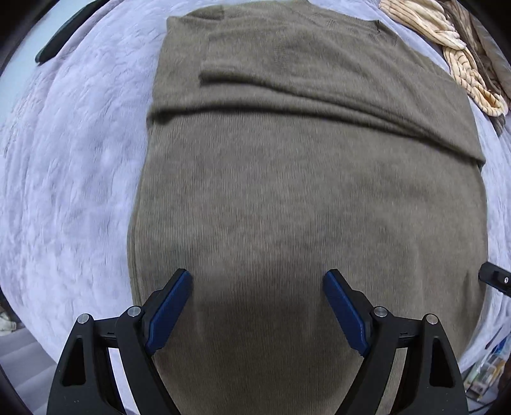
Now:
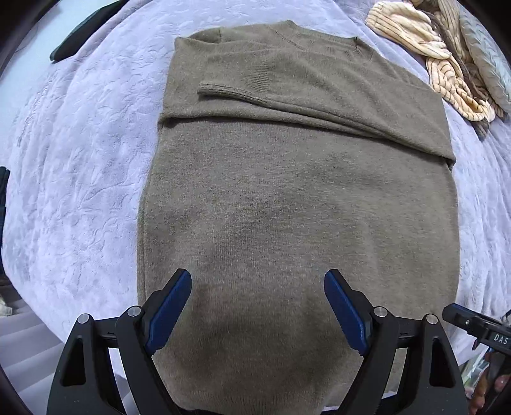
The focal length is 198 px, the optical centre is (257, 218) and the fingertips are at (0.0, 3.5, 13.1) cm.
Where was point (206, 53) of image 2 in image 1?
[206, 31]
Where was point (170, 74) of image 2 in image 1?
[161, 57]
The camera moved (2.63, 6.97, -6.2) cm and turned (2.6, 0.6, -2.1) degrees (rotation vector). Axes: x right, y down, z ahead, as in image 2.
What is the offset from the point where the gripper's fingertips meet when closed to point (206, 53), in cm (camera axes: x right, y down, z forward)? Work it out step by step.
In image 1: (206, 31)
Lens distortion: too large to triangulate
Depth by eye ~ 18.4 cm
Right of the camera ~ -6.7 cm
Down from the camera ~ -21.4 cm
From the fingertips = (right, down, depth) - fingertips = (-6.7, -21.4, 18.4) - (0.0, 3.5, 13.1) = (-6.7, -24.9, 5.3) cm
Is that point where the fingertips would close? no
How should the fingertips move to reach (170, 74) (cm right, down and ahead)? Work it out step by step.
In image 1: (161, 57)
Lens distortion: too large to triangulate
Depth by eye ~ 18.1 cm
Right of the camera ~ -10.9 cm
Down from the camera ~ -18.0 cm
From the fingertips = (right, down, depth) - fingertips = (-10.9, -18.0, 18.1) - (0.0, 3.5, 13.1) = (-10.9, -21.5, 5.0) cm
Is that point where the fingertips would close? no
